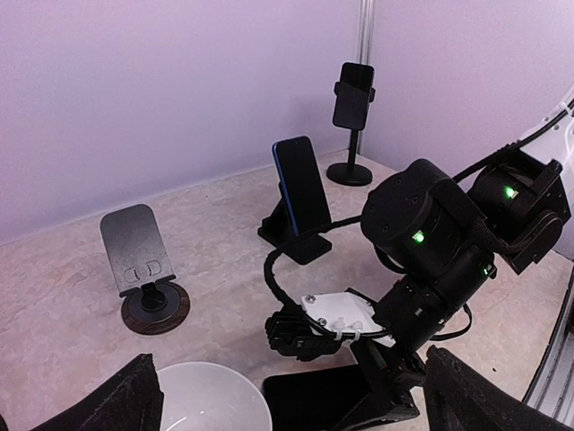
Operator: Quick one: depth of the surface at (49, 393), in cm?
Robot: approx. 24.1 cm
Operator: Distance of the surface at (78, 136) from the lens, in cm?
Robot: approx. 50.8 cm
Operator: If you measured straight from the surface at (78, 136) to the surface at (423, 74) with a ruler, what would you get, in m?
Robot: approx. 0.825 m
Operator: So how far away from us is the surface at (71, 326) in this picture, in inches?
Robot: approx. 13.0 in
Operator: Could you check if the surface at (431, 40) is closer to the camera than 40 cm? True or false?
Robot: false
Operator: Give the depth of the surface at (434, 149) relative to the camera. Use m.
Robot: approx. 0.778 m
